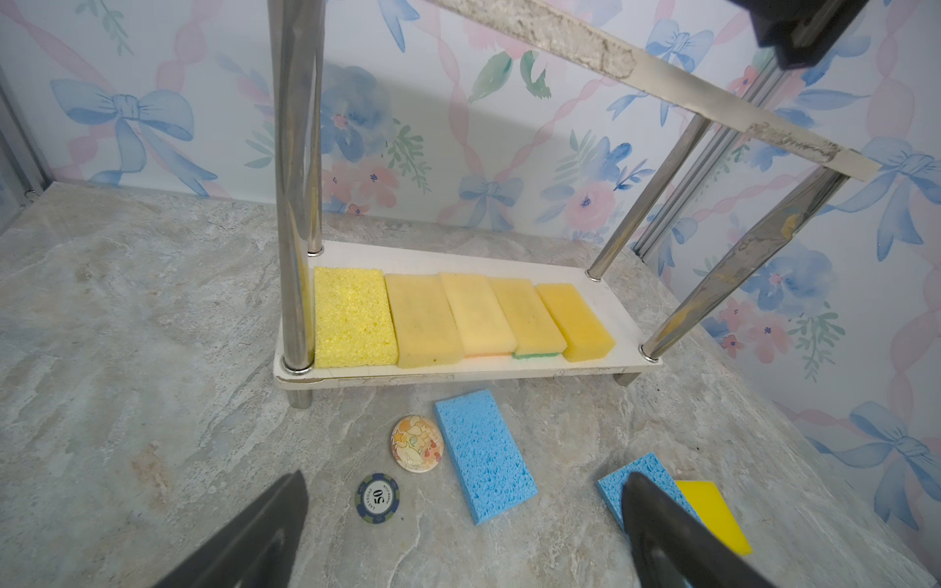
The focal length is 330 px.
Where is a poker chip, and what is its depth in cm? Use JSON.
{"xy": [377, 493], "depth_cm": 31.0}
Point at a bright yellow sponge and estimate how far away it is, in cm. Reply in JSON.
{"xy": [354, 333], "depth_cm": 32.4}
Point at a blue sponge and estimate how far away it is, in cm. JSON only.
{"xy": [498, 484], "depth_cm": 34.0}
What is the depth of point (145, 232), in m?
0.433
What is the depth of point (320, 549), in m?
0.272
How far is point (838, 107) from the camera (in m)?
0.599
